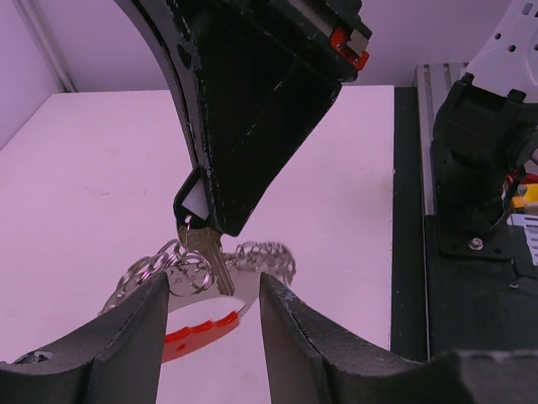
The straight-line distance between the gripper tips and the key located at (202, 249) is 0.037 m.
